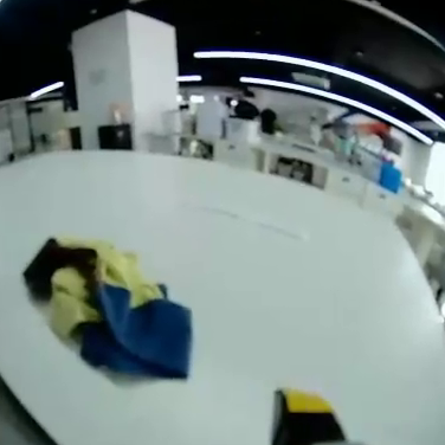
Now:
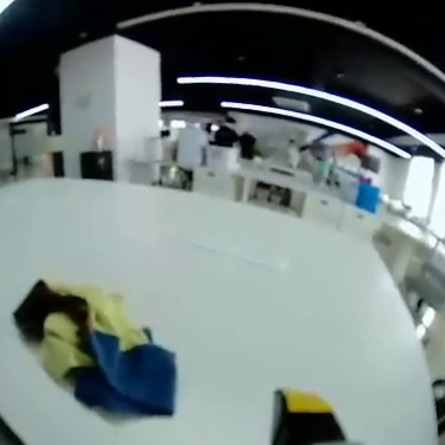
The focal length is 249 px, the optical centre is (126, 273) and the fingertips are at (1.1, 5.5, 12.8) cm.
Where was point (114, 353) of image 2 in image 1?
[124, 308]
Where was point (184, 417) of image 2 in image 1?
[197, 381]
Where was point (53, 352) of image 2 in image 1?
[60, 308]
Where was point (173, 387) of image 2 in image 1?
[188, 347]
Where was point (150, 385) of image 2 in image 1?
[163, 343]
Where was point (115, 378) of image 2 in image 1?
[123, 334]
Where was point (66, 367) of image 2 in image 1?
[73, 323]
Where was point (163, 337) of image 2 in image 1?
[179, 295]
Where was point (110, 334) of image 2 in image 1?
[121, 287]
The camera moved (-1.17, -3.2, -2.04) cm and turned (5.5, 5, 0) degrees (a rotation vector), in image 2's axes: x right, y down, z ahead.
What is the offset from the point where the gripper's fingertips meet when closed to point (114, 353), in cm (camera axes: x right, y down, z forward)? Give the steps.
Match in image 1: (124, 308)
Lens distortion: too large to triangulate
Estimated depth ≈ 29.5 cm
Right of the camera ≈ -1.5 cm
Down from the camera ≈ 9.8 cm
From the fingertips = (right, down, depth) - fingertips = (-1.5, 9.8, 29.5) - (1.1, 5.5, 12.8) = (-2.6, 4.3, 16.7) cm
If I closed now, would that point be between the fingertips? no
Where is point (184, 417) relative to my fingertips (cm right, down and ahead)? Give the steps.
Match in image 1: (197, 381)
Lens distortion: too large to triangulate
Estimated depth ≈ 24.9 cm
Right of the camera ≈ 6.6 cm
Down from the camera ≈ 16.6 cm
From the fingertips = (right, down, depth) - fingertips = (6.6, 16.6, 24.9) - (1.1, 5.5, 12.8) = (5.5, 11.1, 12.1) cm
If I closed now, would that point be between the fingertips? no
